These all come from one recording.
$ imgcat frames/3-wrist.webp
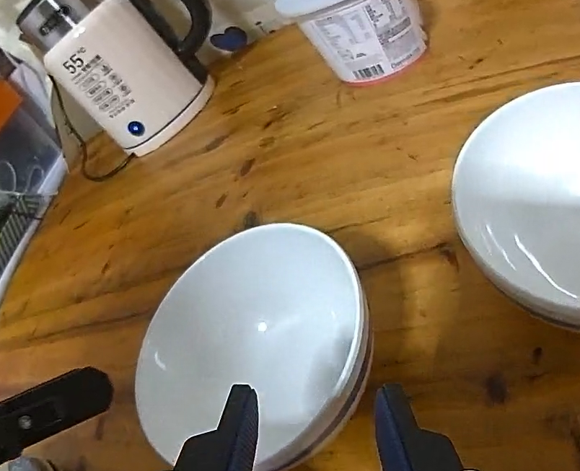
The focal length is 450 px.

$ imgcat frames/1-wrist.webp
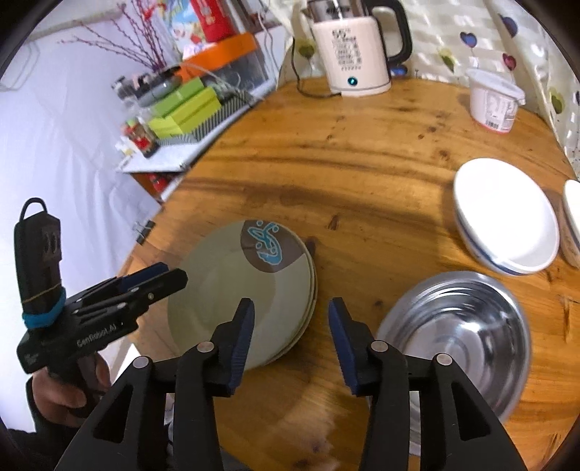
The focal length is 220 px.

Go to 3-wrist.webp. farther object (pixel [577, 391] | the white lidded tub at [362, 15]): white lidded tub at [362, 15]
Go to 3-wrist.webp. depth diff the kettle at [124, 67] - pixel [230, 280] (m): 0.231
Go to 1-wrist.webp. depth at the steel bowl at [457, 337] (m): 0.129
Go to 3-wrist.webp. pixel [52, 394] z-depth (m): 0.144
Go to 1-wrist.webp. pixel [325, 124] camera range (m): 0.341
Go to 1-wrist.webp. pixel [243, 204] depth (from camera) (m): 0.296
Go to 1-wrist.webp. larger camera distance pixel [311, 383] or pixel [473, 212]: pixel [311, 383]
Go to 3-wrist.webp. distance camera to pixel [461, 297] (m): 0.199
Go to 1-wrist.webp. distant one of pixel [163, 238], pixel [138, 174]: pixel [138, 174]
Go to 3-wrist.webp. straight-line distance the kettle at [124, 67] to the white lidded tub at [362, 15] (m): 0.276
